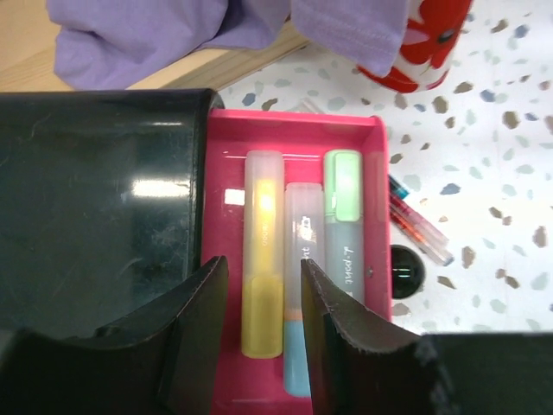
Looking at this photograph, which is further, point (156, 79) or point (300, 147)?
point (156, 79)

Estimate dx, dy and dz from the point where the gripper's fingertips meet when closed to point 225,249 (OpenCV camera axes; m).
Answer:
(-0.025, -0.002, 0.049)

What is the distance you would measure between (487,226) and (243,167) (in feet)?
0.840

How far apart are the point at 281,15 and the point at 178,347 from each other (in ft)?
0.806

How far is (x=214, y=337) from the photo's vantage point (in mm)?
114

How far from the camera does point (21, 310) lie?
150 mm

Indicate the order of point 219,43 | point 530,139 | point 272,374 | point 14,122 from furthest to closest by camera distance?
point 530,139 → point 219,43 → point 272,374 → point 14,122

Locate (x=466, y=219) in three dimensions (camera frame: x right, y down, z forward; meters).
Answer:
(0.179, 0.009, 0.326)

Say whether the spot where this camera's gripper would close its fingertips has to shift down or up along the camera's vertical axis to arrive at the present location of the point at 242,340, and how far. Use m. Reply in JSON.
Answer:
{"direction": "down", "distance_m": 0.048}

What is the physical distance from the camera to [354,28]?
15.9cm

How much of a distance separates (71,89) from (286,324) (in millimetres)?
347

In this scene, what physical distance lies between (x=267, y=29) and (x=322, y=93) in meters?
0.095

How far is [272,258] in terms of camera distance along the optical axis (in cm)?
18.6

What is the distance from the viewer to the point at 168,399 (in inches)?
2.64

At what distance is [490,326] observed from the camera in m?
0.310

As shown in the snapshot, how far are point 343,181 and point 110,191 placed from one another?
12.2 centimetres

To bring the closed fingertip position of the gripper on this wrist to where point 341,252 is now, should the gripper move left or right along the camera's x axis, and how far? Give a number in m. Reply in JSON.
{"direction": "right", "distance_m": 0.043}

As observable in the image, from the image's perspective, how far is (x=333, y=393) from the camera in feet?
0.213

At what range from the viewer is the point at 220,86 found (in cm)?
35.3

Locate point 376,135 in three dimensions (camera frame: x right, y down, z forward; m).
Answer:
(0.052, -0.042, 0.187)

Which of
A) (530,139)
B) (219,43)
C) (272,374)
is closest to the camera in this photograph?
(272,374)

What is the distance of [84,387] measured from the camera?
0.144 ft

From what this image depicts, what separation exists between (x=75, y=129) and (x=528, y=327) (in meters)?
0.389

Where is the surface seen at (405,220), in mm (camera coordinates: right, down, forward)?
(120, 9, 326)

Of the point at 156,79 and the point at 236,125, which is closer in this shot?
the point at 236,125

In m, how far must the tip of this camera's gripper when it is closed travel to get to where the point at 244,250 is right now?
0.045

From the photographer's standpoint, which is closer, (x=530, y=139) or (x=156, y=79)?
(x=156, y=79)
